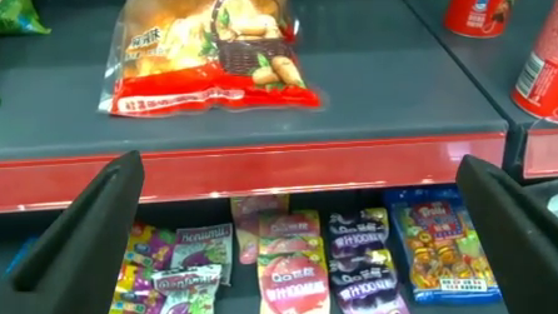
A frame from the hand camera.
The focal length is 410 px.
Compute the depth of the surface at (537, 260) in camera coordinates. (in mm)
88

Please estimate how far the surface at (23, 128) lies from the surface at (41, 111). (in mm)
24

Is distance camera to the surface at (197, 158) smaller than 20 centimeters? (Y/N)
N

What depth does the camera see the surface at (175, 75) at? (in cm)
34.1

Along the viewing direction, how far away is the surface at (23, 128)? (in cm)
33.0

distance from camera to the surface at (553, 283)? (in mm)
83

